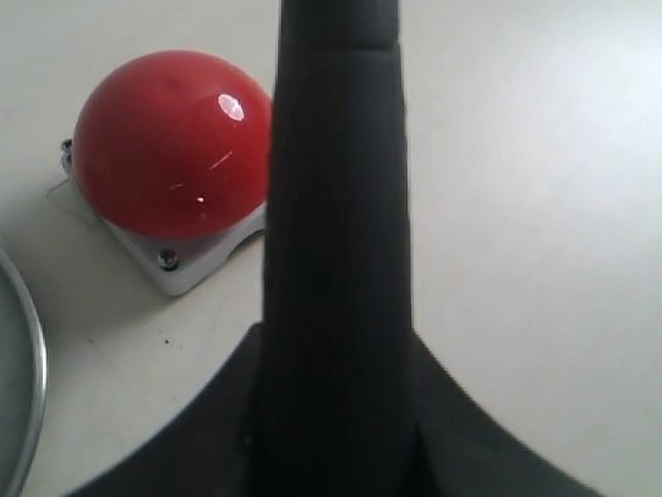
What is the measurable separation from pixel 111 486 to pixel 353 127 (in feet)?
0.16

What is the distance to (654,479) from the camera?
0.889 ft

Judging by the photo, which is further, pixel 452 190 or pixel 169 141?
pixel 452 190

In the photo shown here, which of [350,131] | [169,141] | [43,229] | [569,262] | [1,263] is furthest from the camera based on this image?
[569,262]

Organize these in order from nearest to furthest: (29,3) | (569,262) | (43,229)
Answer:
(43,229) → (569,262) → (29,3)

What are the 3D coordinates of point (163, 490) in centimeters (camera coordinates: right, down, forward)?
(-1.8, 2.5, 6.6)

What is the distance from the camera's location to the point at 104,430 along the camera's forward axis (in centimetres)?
24.8

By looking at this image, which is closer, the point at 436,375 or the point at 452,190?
the point at 436,375

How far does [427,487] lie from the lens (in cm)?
6.7

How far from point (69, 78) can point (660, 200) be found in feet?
1.09

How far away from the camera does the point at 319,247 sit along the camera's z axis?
2.92 inches

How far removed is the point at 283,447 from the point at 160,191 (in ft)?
0.59

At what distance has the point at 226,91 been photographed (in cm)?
24.3

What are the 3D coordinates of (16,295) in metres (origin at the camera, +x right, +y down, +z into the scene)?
(-0.130, 0.019, 0.252)

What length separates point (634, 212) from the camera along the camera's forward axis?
13.19 inches

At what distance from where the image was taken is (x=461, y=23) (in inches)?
15.14

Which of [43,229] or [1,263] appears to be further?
[43,229]

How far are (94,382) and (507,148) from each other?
0.801ft

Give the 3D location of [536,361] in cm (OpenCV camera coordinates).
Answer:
(9.6, 5.2, 28.8)

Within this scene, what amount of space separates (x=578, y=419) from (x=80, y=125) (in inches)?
9.87

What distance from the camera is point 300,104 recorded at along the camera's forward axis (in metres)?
0.07

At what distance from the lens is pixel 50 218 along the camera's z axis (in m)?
0.28

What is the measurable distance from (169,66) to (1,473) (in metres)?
0.16
